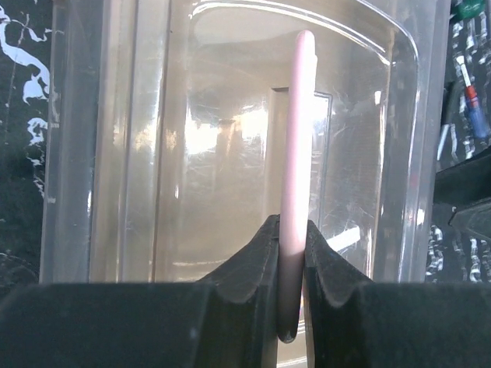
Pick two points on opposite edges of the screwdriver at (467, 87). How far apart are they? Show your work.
True span ≈ 15.8 cm
Edges: (457, 57), (484, 138)
Span in the image = √((484 − 457)² + (138 − 57)²) = 85 px
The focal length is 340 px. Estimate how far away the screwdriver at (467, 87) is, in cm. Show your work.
Distance = focal length × true span ÷ span in the image = 340 × 15.8 ÷ 85 = 63.2 cm
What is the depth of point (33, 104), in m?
0.279
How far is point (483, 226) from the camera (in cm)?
24.2
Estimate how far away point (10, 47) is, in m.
0.268
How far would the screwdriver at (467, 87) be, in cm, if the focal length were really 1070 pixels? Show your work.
Distance = focal length × true span ÷ span in the image = 1070 × 15.8 ÷ 85 = 198.9 cm
